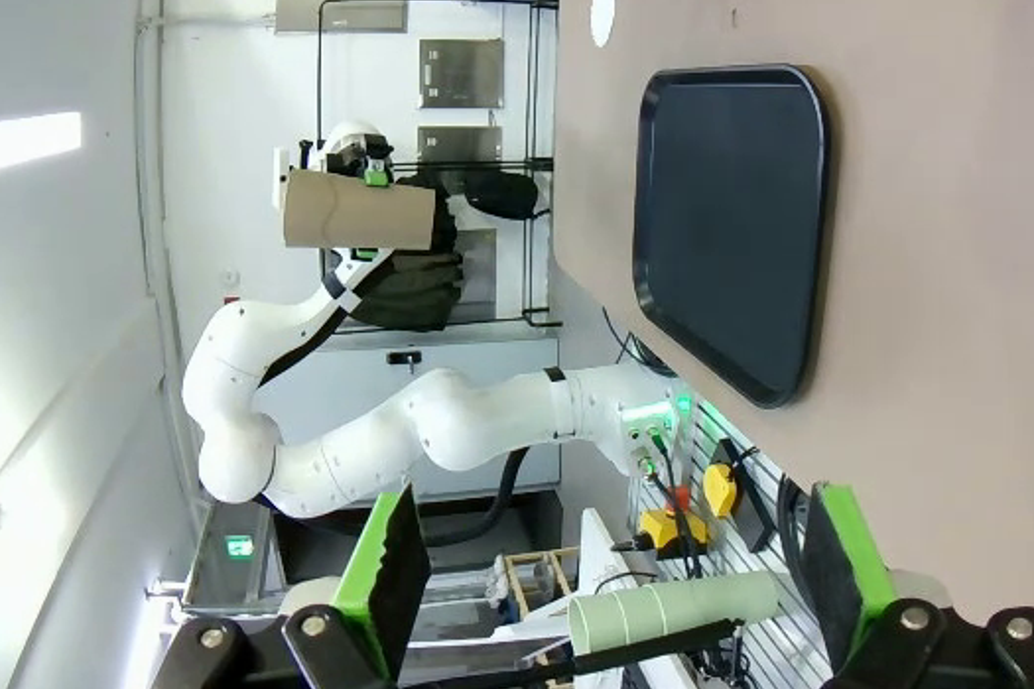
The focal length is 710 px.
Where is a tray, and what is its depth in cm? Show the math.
Position in the image: (731, 217)
Endpoints: (723, 379), (738, 68)
Apparent size = sqrt((738 - 723)^2 + (379 - 68)^2) = 311 px
Physical size: about 26.5 cm
Depth = focal length * physical size / apparent size = 710 * 26.5 / 311 = 60.5 cm
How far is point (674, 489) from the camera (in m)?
1.029
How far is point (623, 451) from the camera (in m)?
1.075
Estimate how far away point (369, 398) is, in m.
4.223
